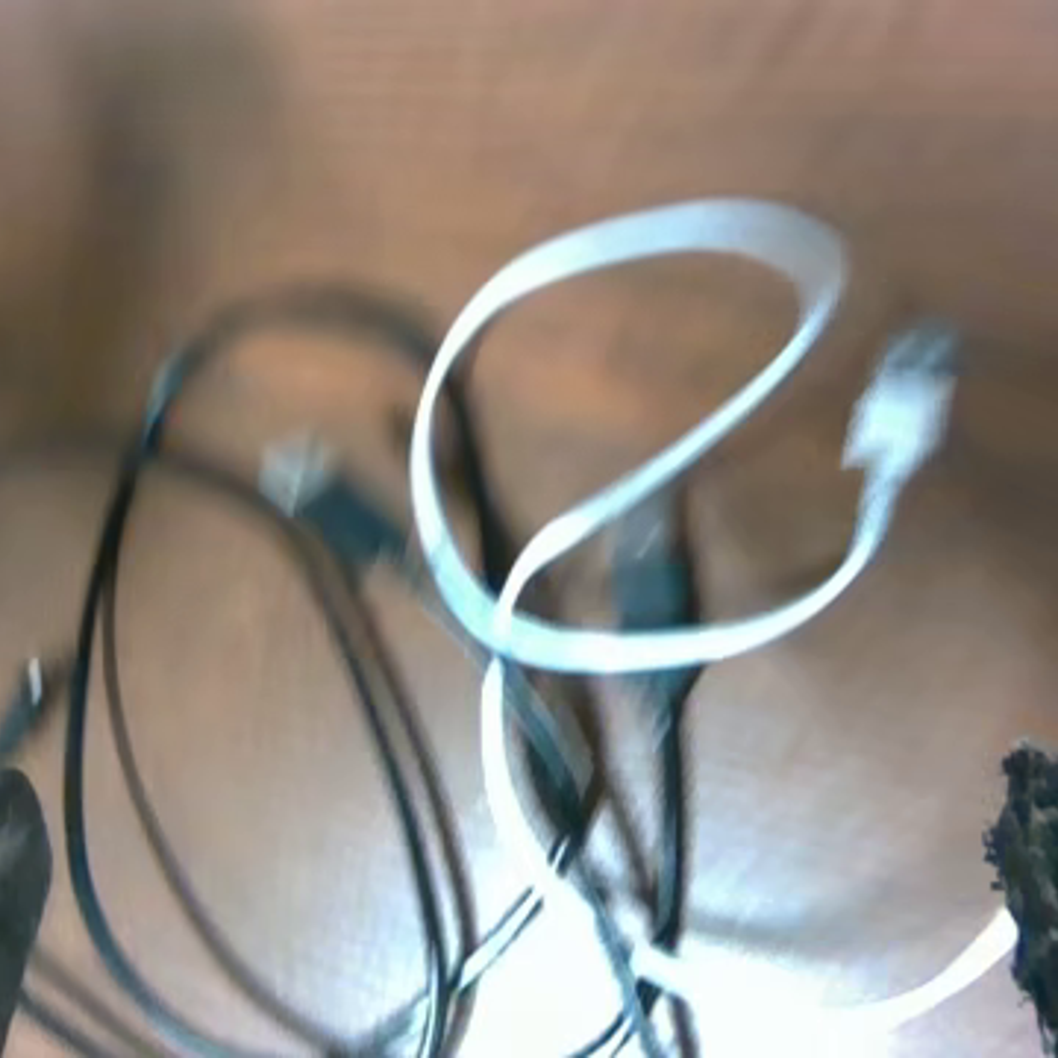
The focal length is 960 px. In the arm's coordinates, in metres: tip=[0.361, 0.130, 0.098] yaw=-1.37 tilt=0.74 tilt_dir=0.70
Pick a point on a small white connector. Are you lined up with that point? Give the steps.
Small white connector: at (900, 415)
Where the gripper would land if lowered vertically: (712, 800)
Offset right in the image: about 0.039 m
Offset up in the image: about 0.074 m
Image right, in the arm's axes = (cos(yaw), sin(yaw)) = (cos(-1.37), sin(-1.37)) = (0.199, -0.980)
Image up, in the arm's axes = (-sin(yaw), cos(yaw)) = (0.980, 0.199)
Move = offset right * image right + offset up * image up = 0.039 * (0.199, -0.980) + 0.074 * (0.980, 0.199) = (0.080, -0.023) m
Goal = tip + move = (0.361, 0.130) + (0.080, -0.023) = (0.441, 0.107) m
Length of the move = sqrt(0.080^2 + (-0.023)^2) = 0.083 m
Lined up (within 0.02 m)? 0.083 >= 0.02, so no
